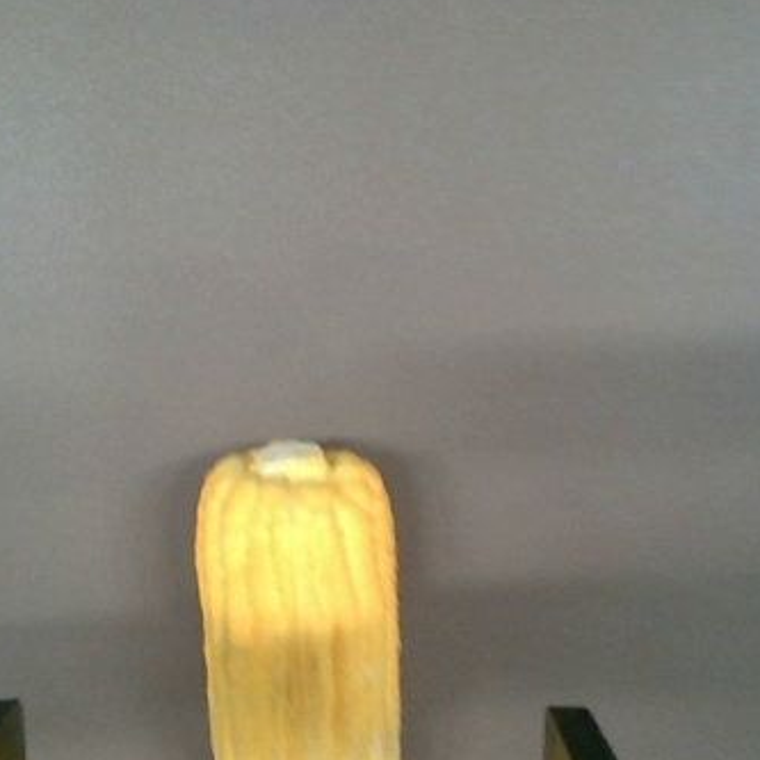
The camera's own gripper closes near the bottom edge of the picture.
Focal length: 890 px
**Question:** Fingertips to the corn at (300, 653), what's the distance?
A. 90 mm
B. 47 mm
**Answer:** B.

